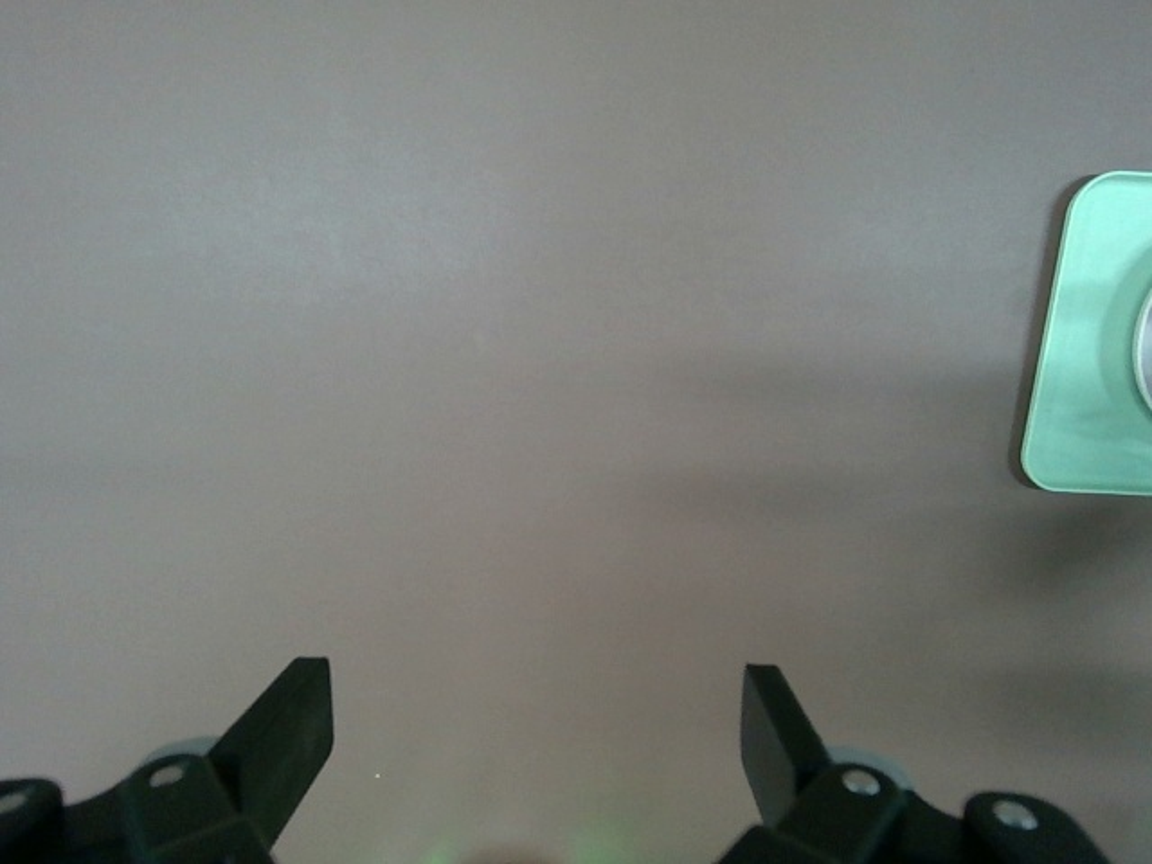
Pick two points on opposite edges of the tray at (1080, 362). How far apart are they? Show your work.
Actual size ≈ 26.2 cm
Edges: (1085, 182), (1085, 492)
Size in the image = 492 - 182 = 310 px
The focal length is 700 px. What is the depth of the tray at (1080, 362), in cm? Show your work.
Depth = focal length × actual size / size in the image = 700 × 26.2 / 310 = 59.2 cm
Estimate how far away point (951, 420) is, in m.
0.60
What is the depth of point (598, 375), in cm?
59.0
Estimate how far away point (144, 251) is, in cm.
56.5
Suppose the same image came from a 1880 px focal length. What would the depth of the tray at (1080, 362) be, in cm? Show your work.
Depth = focal length × actual size / size in the image = 1880 × 26.2 / 310 = 158.9 cm
